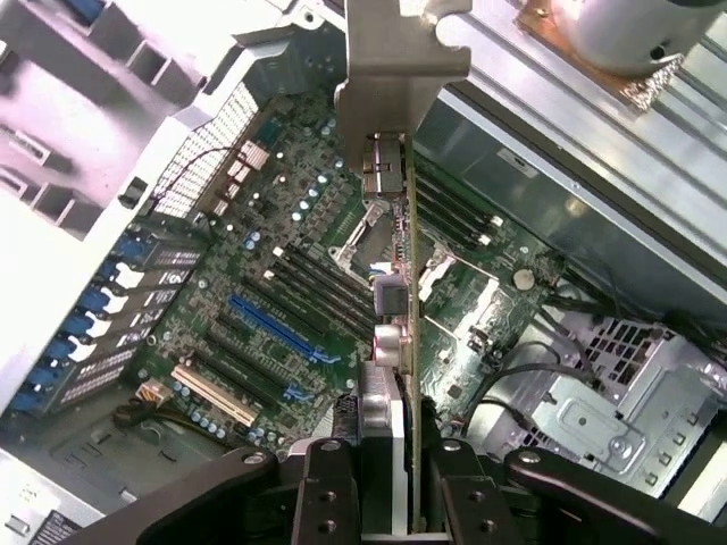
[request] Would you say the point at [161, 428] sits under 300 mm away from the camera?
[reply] Nope
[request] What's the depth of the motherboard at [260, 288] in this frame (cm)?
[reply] About 40.9 cm
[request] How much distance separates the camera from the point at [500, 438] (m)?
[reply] About 0.435 m
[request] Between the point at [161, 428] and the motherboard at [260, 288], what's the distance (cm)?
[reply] About 14.5 cm
